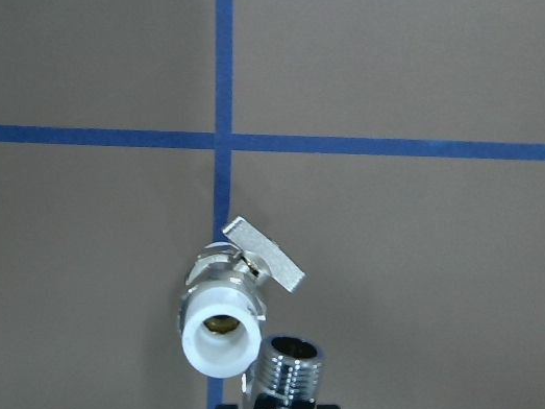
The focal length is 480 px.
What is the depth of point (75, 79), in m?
0.28
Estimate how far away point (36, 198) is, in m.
0.29
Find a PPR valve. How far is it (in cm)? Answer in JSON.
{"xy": [222, 307], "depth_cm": 20.5}
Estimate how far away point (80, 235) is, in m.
0.29
